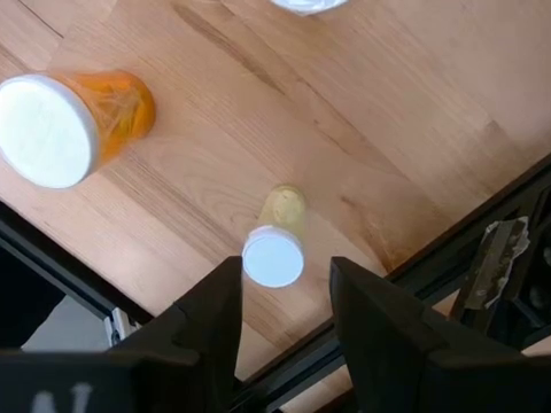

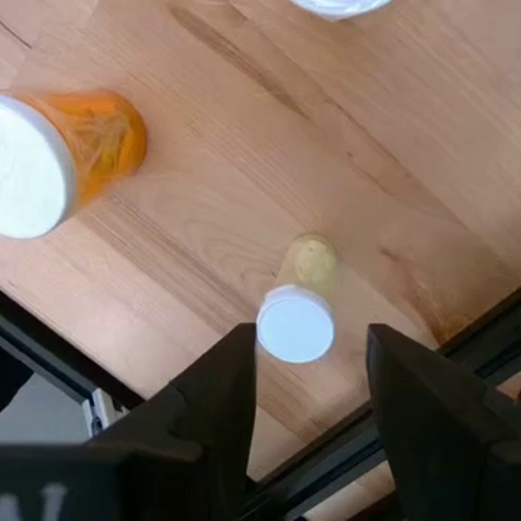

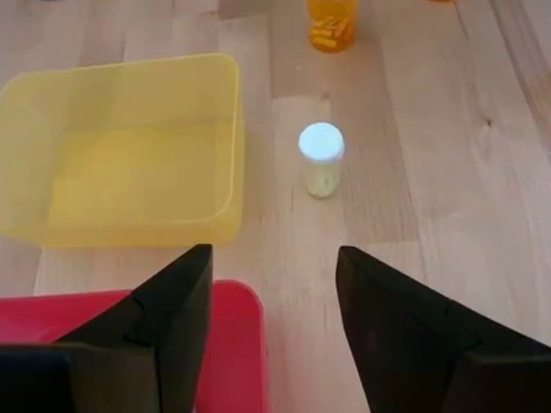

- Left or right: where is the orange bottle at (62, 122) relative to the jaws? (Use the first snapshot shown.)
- Left.
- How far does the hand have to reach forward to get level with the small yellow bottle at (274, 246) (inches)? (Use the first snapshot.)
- Looks like 1.5 inches.
